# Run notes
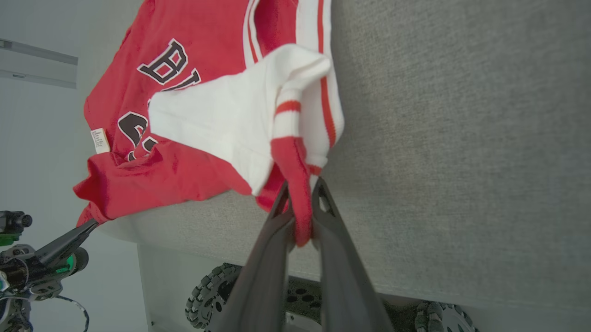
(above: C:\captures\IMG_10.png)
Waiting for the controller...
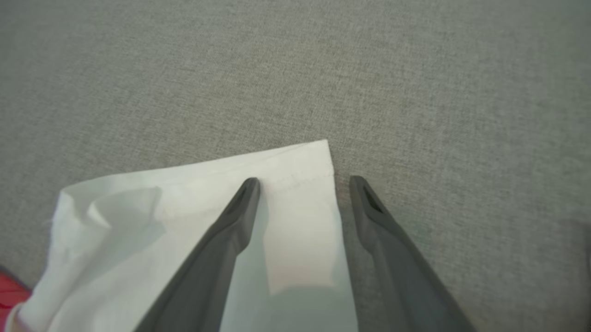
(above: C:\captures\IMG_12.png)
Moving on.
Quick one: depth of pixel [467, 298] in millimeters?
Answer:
84mm.
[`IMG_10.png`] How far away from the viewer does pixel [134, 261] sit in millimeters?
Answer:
981mm.
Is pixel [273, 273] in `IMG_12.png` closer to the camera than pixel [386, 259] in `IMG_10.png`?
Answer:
Yes.
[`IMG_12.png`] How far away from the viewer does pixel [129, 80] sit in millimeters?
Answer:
139mm.
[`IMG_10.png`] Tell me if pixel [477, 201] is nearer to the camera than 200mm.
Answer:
Yes.
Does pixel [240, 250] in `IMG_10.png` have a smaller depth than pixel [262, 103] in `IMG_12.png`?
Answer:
No.
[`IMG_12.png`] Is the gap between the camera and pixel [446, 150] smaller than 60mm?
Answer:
No.
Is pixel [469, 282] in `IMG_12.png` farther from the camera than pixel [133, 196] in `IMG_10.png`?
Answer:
No.
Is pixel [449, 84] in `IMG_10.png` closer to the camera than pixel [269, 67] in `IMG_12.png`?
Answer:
Yes.
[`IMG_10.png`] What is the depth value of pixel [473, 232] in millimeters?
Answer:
99mm.
